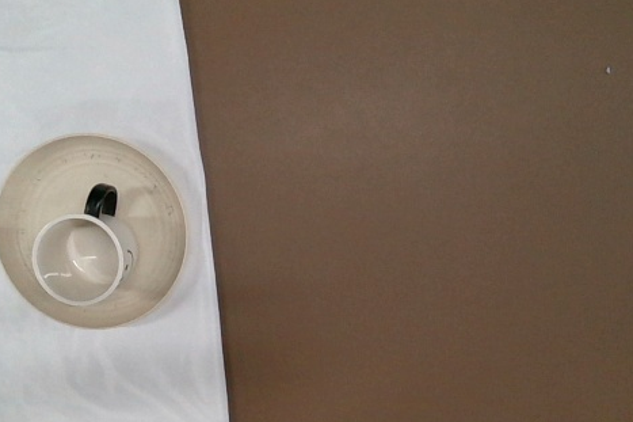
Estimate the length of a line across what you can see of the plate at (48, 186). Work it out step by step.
Physical size ≈ 22.5 cm
Edges: (90, 135), (90, 327)
Apparent size = 327 - 135 = 192 px
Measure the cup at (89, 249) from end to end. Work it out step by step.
Physical size ≈ 11.5 cm
Edges: (43, 287), (124, 222)
Apparent size = √((124 - 43)² + (287 - 222)²) = 104 px
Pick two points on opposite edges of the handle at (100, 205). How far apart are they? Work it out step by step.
Physical size ≈ 3.8 cm
Edges: (98, 218), (106, 185)
Apparent size = √((106 - 98)² + (218 - 185)²) = 34 px
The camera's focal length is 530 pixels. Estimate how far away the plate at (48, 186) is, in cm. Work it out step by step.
Depth = focal length × physical size / apparent size = 530 × 22.5 / 192 = 62.1 cm
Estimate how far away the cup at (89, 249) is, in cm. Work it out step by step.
Depth = focal length × physical size / apparent size = 530 × 11.5 / 104 = 58.6 cm
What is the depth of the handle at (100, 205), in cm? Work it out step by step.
Depth = focal length × physical size / apparent size = 530 × 3.8 / 34 = 59.2 cm
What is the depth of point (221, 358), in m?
0.652
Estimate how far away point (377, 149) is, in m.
0.614
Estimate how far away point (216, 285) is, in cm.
64.1
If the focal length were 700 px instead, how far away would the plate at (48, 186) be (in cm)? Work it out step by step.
Depth = focal length × physical size / apparent size = 700 × 22.5 / 192 = 82.0 cm
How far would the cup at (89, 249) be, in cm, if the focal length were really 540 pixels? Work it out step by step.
Depth = focal length × physical size / apparent size = 540 × 11.5 / 104 = 59.7 cm
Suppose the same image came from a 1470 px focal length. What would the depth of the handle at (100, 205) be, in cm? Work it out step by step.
Depth = focal length × physical size / apparent size = 1470 × 3.8 / 34 = 164.3 cm
